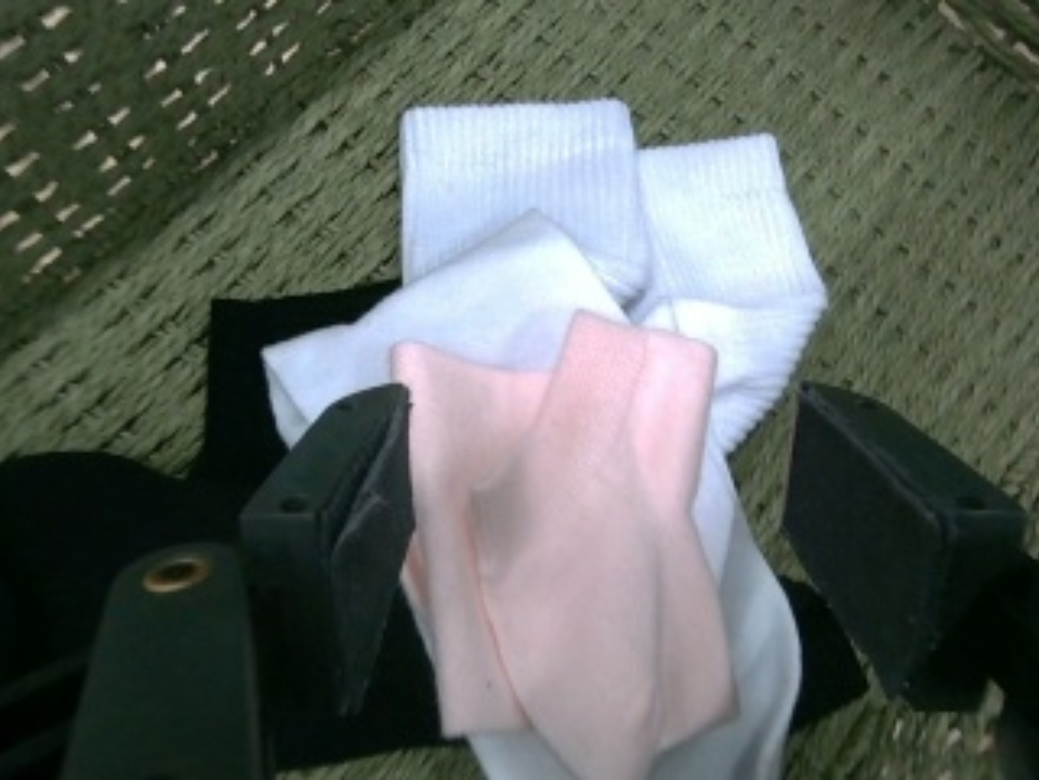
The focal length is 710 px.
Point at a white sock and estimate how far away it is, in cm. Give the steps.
Position in the image: (501, 160)
Edge pixels: (405, 206), (639, 200)
Size in the image = √((639 - 405)² + (206 - 200)²) = 234 px
True size ≈ 6.8 cm
Depth = focal length × true size / size in the image = 710 × 6.8 / 234 = 20.6 cm
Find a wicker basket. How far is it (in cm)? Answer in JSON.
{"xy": [118, 157], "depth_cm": 18.9}
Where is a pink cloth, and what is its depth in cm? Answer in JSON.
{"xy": [560, 580], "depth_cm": 13.6}
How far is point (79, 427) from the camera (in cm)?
18.6
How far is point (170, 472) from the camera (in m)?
0.185
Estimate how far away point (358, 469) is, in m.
0.079
